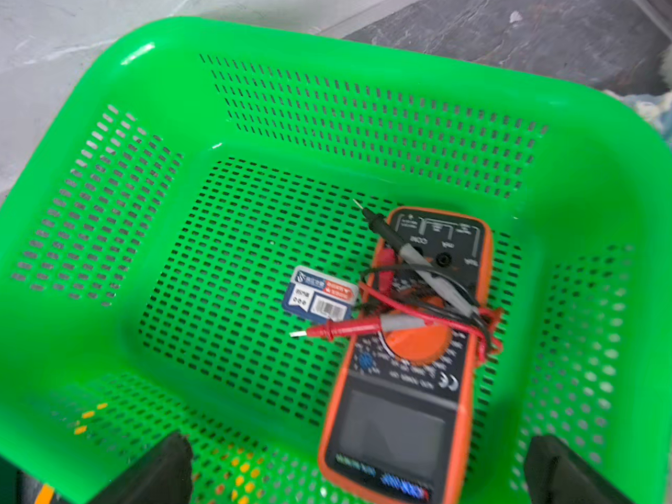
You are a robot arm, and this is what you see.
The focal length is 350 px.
- Still short of the basket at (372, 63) after the jaws advance 10 inches straight ahead? Reply YES or NO.
- NO
